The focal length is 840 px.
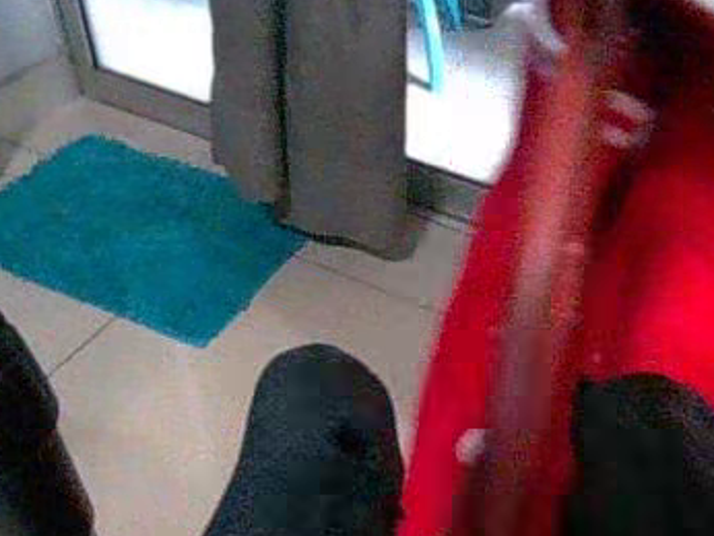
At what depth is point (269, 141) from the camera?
1.053 m

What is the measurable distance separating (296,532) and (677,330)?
0.076 metres

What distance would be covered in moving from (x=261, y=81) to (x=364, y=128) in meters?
0.133

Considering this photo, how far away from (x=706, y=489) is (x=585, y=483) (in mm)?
14

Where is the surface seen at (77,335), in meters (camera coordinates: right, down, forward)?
(-0.352, 0.087, 1.076)

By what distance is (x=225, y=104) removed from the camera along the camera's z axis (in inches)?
41.10

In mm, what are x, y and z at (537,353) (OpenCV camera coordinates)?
(22, 11, 99)

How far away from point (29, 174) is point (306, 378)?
1336 millimetres

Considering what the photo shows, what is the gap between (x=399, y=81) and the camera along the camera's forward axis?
3.167 ft

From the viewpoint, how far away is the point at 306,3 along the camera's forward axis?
3.001 feet

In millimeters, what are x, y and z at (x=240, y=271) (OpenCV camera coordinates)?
(-157, 6, 1160)

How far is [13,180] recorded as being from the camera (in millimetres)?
1308

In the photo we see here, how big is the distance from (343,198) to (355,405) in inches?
39.60

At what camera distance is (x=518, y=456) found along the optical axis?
9.5 centimetres

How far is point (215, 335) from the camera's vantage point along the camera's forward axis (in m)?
1.073

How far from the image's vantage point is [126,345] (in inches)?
41.90

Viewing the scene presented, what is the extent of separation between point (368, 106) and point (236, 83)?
16.4 cm

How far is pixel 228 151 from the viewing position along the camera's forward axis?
1087 millimetres

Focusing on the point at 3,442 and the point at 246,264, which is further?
the point at 246,264
